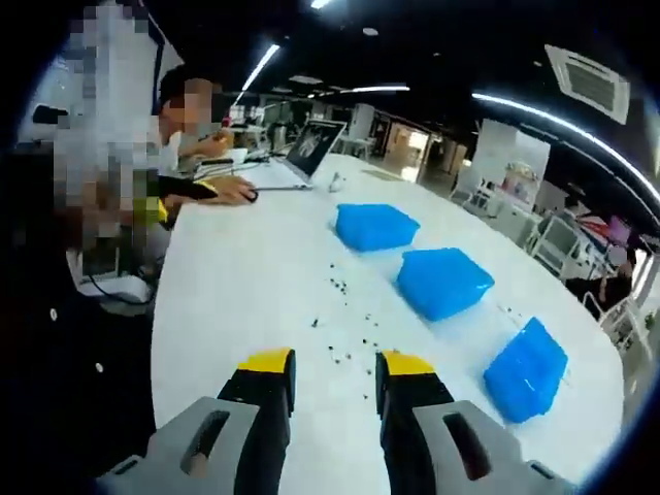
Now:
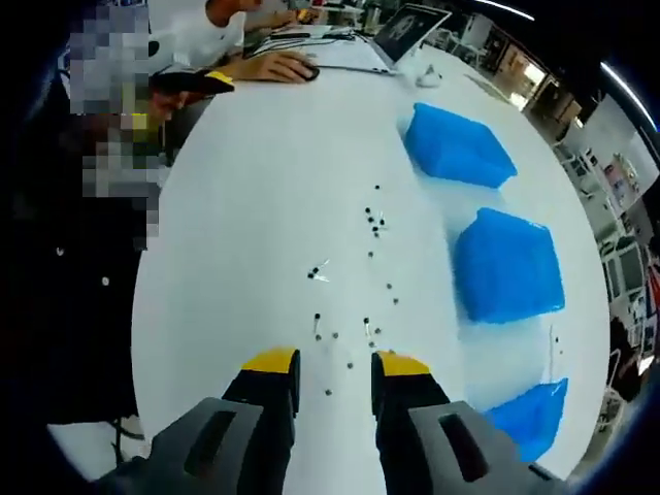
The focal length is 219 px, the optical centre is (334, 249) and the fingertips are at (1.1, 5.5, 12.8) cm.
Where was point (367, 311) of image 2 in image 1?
[361, 335]
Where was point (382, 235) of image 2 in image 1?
[347, 292]
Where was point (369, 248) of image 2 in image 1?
[344, 301]
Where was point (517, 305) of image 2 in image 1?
[458, 298]
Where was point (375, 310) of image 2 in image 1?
[366, 333]
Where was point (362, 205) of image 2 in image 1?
[326, 278]
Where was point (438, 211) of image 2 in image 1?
[377, 270]
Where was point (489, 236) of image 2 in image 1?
[417, 268]
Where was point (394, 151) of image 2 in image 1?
[332, 242]
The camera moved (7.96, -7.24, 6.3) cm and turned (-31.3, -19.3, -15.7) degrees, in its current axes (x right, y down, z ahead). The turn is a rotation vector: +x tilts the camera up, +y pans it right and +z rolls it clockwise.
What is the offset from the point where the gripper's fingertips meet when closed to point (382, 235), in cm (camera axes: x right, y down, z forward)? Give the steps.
Match in image 1: (347, 292)
Lens distortion: small
With the camera's turn undone = (347, 292) rotated by (31.3, 19.3, 15.7) degrees = (433, 181)
Shift in y = 181 - 235 = -54 px
Pixels from centre = 181 - 249 = -68 px
Depth = (focal length × move down - pixels from centre × move ahead) / shift = (219 × (-7.24) - (-68) × 6.3) / (-54) = (-1585.56 - (-428.4)) / (-54) = -1157.16 / (-54) = 21.4 cm
Right of the camera = (x - centre x) × depth / focal length = (382 - 334) × 21.4 / 219 = 4.7 cm
Down from the camera = (y - centre y) × depth / focal length = (235 - 249) × 21.4 / 219 = -1.4 cm
From the fingertips = (right, down, depth) - fingertips = (4.7, -1.4, 21.4) - (1.1, 5.5, 12.8) = (3.6, -6.9, 8.6) cm
Between the fingers? no
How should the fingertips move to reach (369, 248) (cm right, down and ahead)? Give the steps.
Match in image 1: (344, 301)
Lens distortion: small
With the camera's turn undone = (344, 301) rotated by (31.3, 19.3, 15.7) degrees = (425, 190)
Shift in y = 190 - 248 = -58 px
Pixels from centre = 190 - 249 = -59 px
Depth = (focal length × move down - pixels from centre × move ahead) / shift = (219 × (-7.24) - (-59) × 6.3) / (-58) = (-1585.56 - (-371.7)) / (-58) = -1213.86 / (-58) = 20.9 cm
Right of the camera = (x - centre x) × depth / focal length = (369 - 334) × 20.9 / 219 = 3.3 cm
Down from the camera = (y - centre y) × depth / focal length = (248 - 249) × 20.9 / 219 = -0.1 cm
From the fingertips = (right, down, depth) - fingertips = (3.3, -0.1, 20.9) - (1.1, 5.5, 12.8) = (2.2, -5.6, 8.1) cm
Between the fingers? no
